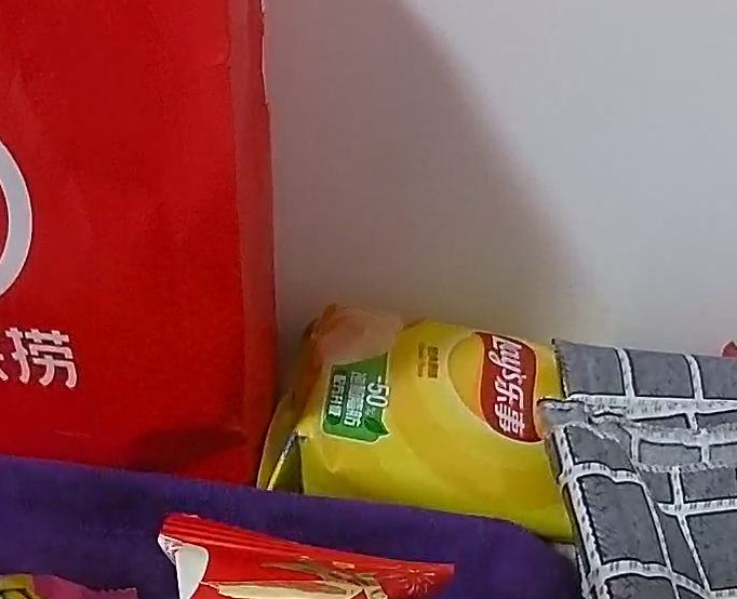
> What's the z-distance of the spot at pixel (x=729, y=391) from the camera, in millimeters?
About 300 mm.
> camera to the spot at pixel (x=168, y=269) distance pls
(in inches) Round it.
About 8 in.
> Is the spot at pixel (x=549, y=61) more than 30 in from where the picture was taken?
No.
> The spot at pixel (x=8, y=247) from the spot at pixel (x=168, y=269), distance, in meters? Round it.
About 0.06 m.
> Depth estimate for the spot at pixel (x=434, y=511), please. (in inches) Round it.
About 10 in.
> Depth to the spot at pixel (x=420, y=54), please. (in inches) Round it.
About 12 in.
